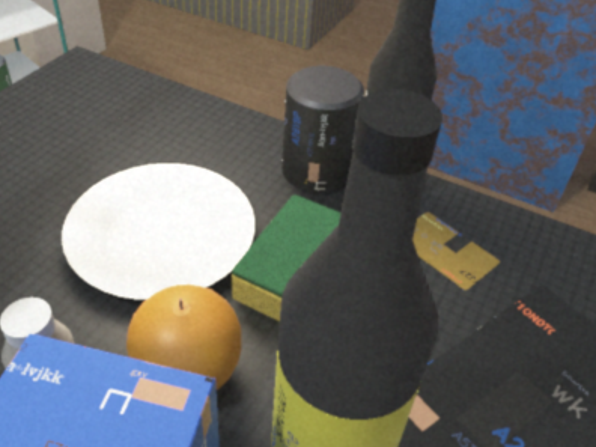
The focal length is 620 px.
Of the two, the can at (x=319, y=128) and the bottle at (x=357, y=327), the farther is the can.
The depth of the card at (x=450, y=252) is 59.2 cm.
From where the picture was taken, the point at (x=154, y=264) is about 55.4 cm away.
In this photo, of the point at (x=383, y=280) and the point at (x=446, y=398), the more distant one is the point at (x=446, y=398).
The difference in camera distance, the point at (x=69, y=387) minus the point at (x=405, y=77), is -24.1 cm.
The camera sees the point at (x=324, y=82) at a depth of 58.9 cm.
